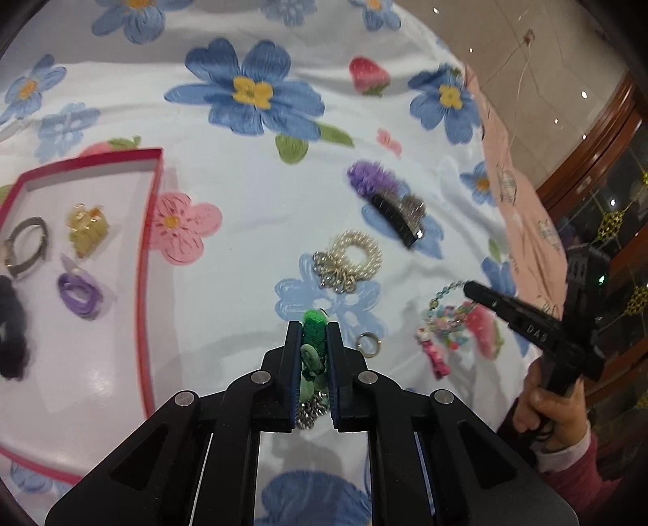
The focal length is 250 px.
Range to the spot at (516,215)?
A: 373.8 cm B: 78.0 cm C: 170.7 cm D: 818.5 cm
B
Which is closer to where the photo was taken from, the spot at (313,475) or the spot at (304,446)?
A: the spot at (304,446) B: the spot at (313,475)
B
Looking at this photo, what's the depth of the spot at (491,283)?
A: 72.0 cm B: 205.8 cm C: 42.6 cm D: 121.7 cm
C
Give me the range from the camera to the spot at (218,130).
A: 27.2 cm B: 55.9 cm
A
